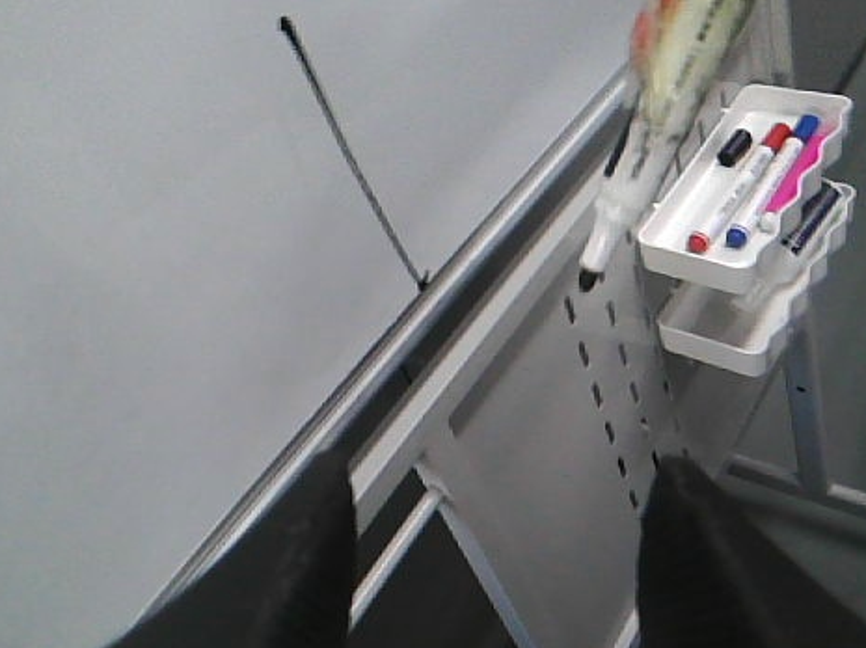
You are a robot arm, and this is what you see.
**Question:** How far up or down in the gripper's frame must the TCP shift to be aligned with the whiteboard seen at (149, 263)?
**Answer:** Down: 45 millimetres.

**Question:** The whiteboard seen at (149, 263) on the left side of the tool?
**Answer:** yes

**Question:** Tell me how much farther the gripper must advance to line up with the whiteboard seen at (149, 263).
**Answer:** Roughly 211 millimetres.

